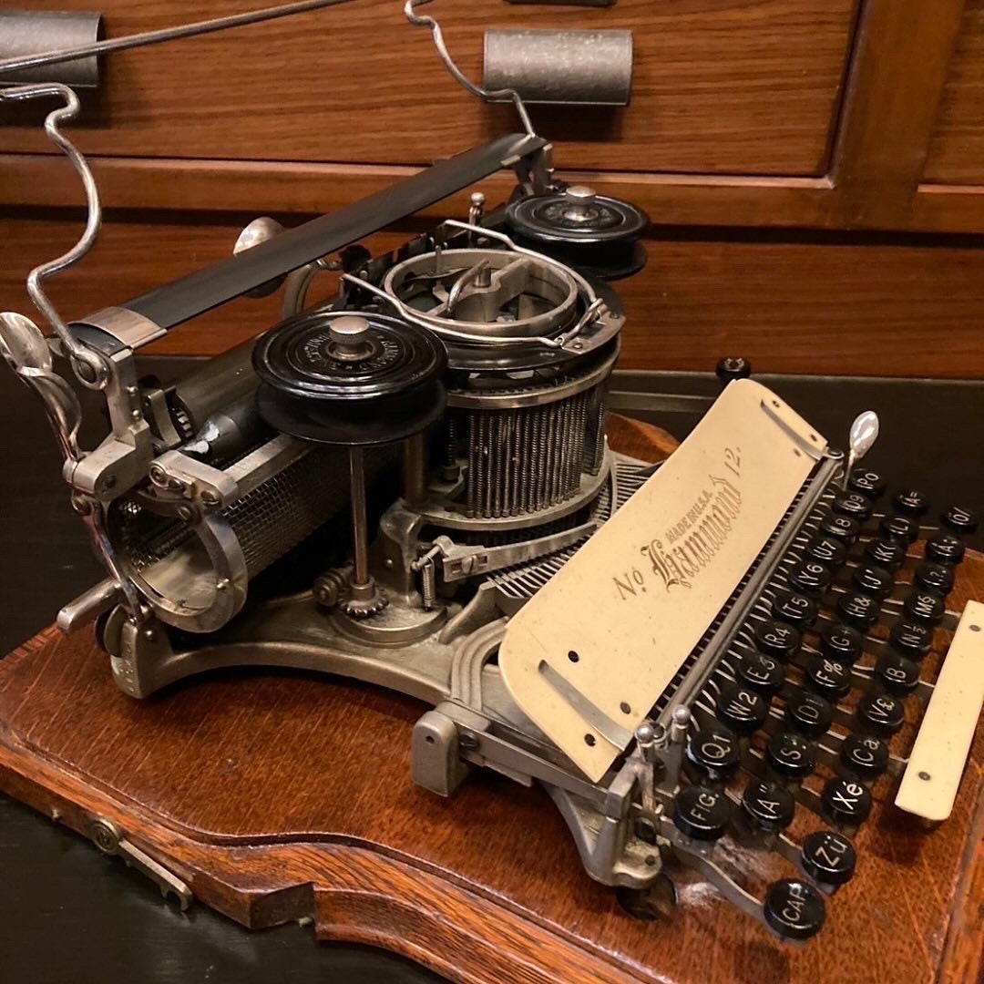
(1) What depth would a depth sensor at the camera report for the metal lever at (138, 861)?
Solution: 45.5cm
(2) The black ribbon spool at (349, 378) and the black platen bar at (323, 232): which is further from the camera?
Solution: the black platen bar
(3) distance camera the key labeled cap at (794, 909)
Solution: 40.9cm
